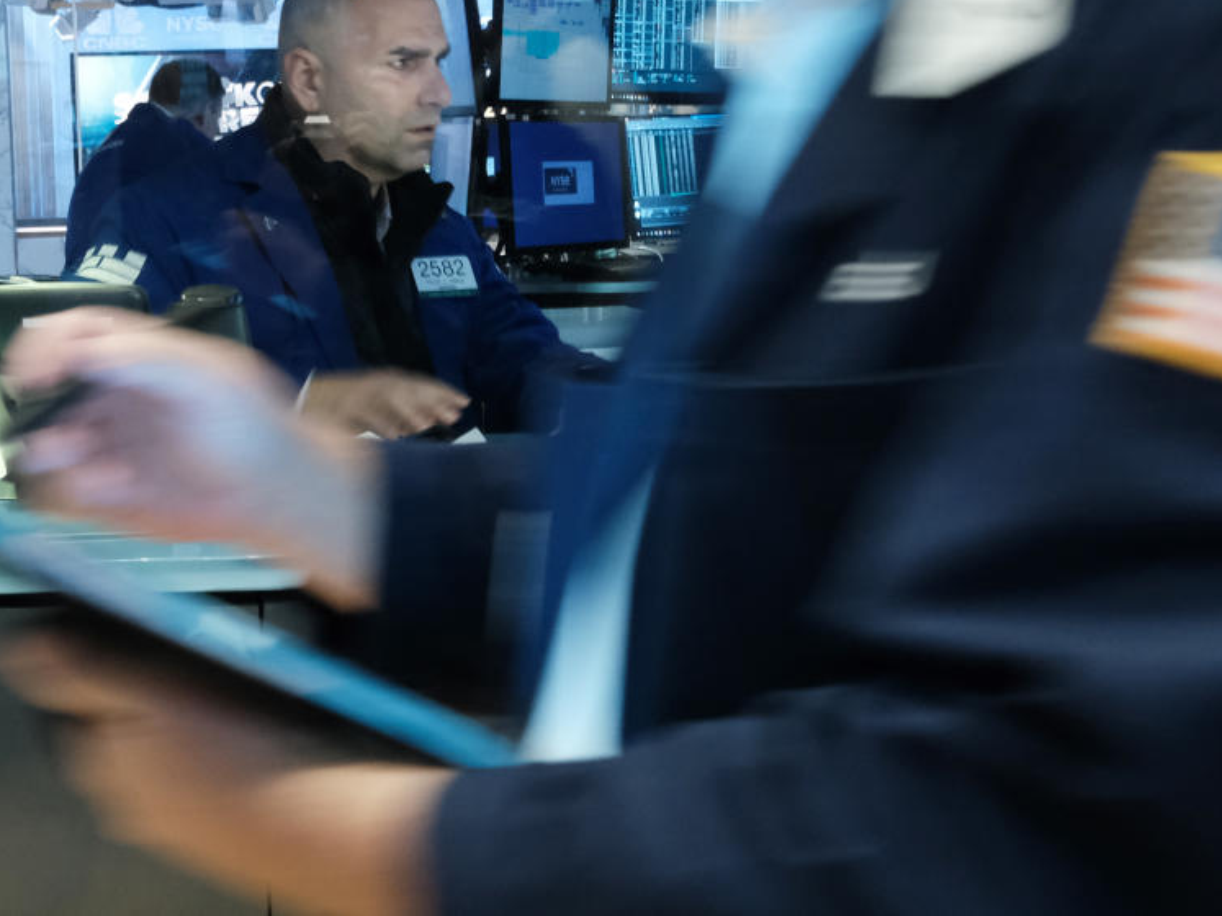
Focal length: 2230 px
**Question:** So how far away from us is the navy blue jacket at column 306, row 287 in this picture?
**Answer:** About 2456 mm.

